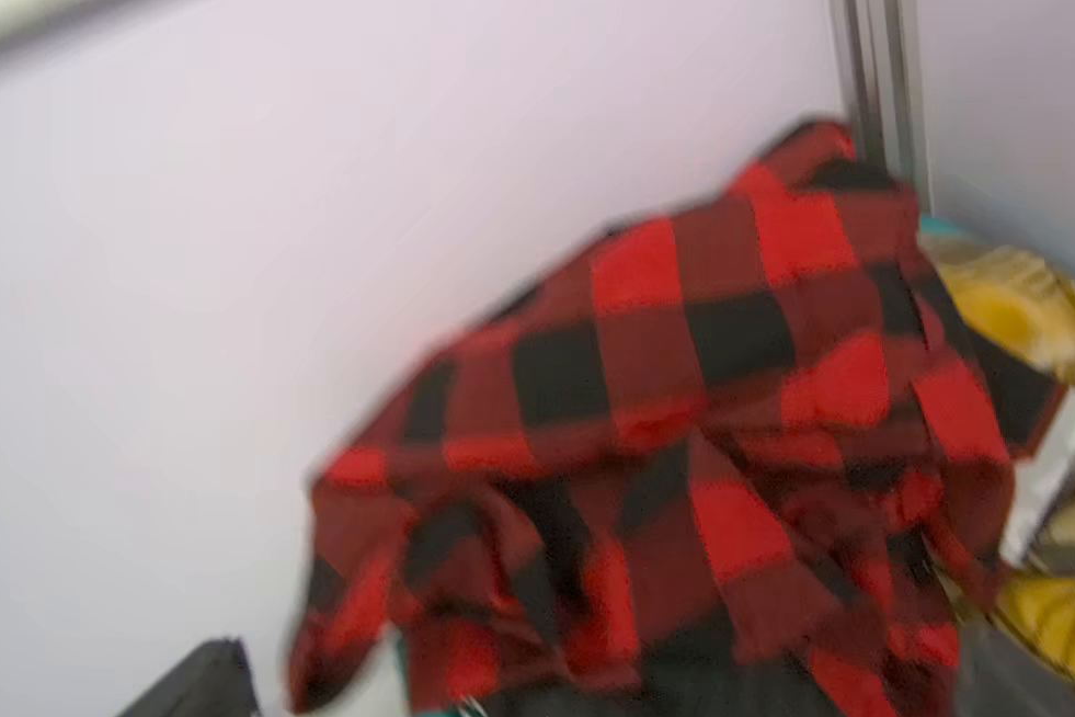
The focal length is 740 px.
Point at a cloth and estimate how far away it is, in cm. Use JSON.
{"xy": [697, 459], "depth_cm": 28.3}
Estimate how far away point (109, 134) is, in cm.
31.2
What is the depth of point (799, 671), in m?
0.271
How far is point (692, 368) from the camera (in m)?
0.313
